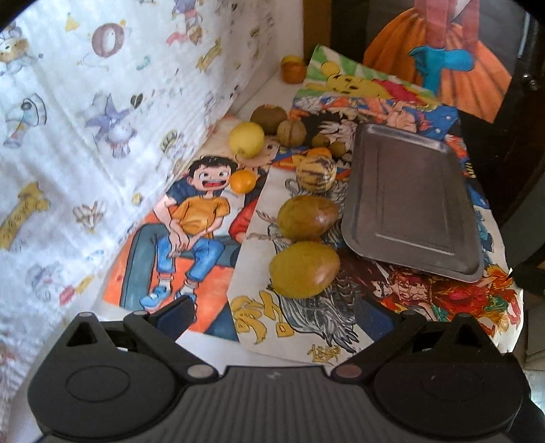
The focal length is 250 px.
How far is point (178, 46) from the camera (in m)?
0.211
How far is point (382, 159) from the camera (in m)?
0.370
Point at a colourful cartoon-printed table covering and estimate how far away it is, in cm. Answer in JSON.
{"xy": [343, 94], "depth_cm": 50.6}
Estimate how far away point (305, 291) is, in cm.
22.4
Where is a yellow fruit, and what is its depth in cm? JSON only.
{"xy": [247, 139], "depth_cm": 34.8}
